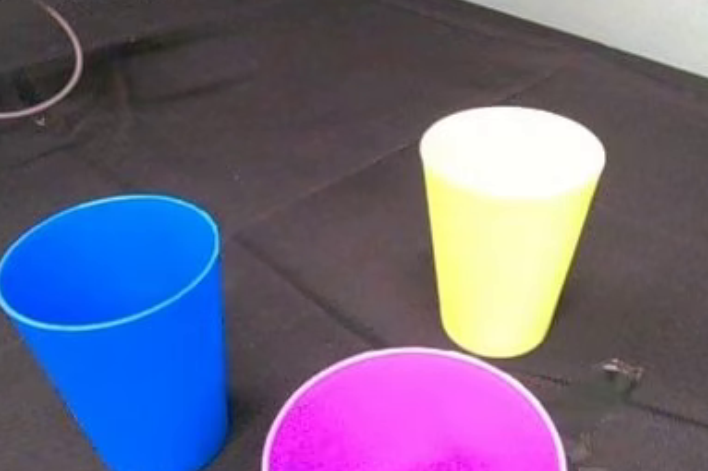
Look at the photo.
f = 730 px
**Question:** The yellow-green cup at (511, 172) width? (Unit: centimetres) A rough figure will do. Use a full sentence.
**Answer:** The breadth of the yellow-green cup at (511, 172) is about 5 centimetres.

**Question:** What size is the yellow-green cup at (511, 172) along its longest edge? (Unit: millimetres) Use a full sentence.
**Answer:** The length of the yellow-green cup at (511, 172) is about 94 millimetres.

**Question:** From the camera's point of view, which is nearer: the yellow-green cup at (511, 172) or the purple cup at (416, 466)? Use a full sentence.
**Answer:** Comparing the yellow-green cup at (511, 172) with the purple cup at (416, 466), the nearer to the camera is the purple cup.

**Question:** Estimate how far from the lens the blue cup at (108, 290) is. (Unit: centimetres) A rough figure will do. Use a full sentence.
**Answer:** The range from the camera to the blue cup at (108, 290) is 25 centimetres.

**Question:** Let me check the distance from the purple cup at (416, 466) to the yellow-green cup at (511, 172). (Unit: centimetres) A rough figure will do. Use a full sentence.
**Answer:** In the real scene, the purple cup at (416, 466) and the yellow-green cup at (511, 172) are separated by 14 centimetres, point to point.

